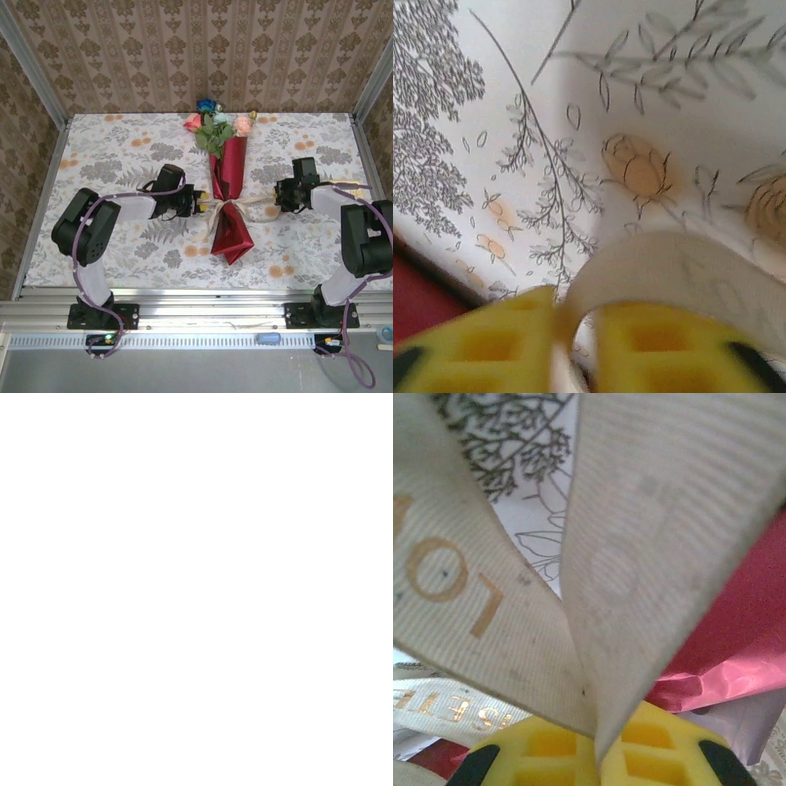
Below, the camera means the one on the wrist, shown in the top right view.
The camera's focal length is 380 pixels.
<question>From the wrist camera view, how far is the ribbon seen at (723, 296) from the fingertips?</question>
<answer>1.4 inches.</answer>
